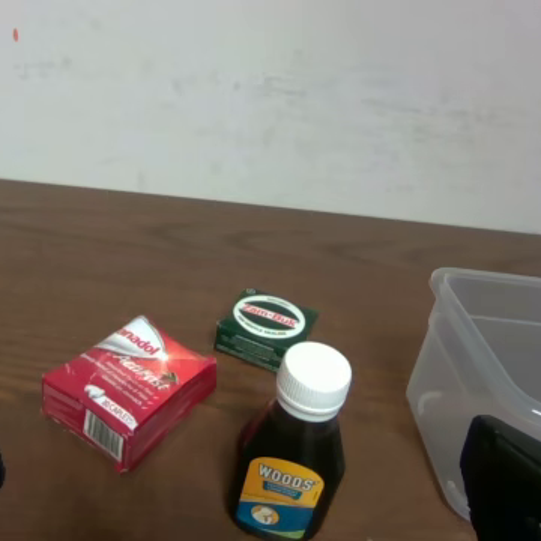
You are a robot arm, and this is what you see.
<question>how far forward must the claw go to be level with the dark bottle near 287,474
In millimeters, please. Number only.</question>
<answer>88</answer>
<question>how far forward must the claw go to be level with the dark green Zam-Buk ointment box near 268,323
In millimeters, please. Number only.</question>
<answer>245</answer>
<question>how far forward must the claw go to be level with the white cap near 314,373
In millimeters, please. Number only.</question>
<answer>94</answer>
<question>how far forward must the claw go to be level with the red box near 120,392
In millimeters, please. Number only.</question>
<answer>151</answer>
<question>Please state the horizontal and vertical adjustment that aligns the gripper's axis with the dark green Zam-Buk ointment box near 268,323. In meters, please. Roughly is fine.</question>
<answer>0.04 to the right, then 0.13 down</answer>
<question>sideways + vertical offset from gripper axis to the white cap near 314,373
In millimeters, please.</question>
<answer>40 to the right, then 56 down</answer>
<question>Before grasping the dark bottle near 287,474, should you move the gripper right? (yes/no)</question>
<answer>yes</answer>
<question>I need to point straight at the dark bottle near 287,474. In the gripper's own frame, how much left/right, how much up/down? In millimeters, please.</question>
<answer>31 to the right, then 109 down</answer>
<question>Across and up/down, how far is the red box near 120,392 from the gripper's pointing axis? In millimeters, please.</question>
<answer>57 to the left, then 114 down</answer>
